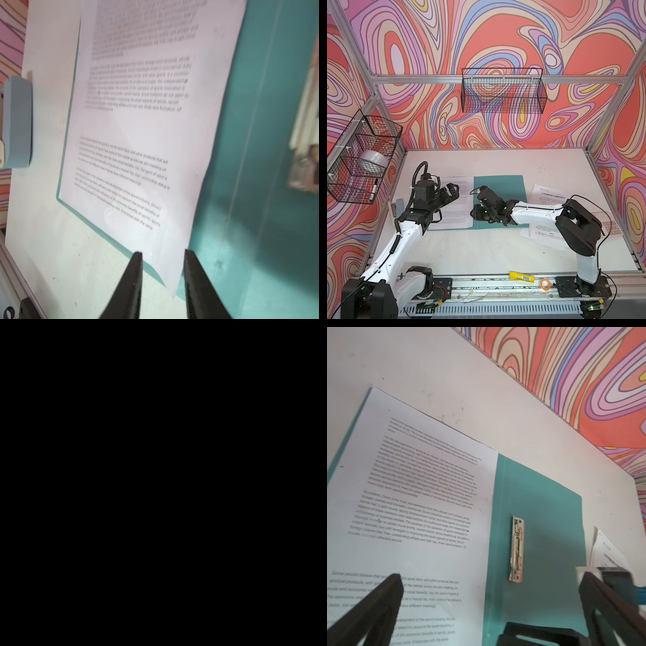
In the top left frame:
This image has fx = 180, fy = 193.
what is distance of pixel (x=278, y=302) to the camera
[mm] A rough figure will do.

About 108 mm

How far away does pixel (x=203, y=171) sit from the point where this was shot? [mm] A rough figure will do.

About 136 mm

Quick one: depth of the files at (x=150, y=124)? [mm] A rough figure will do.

About 168 mm

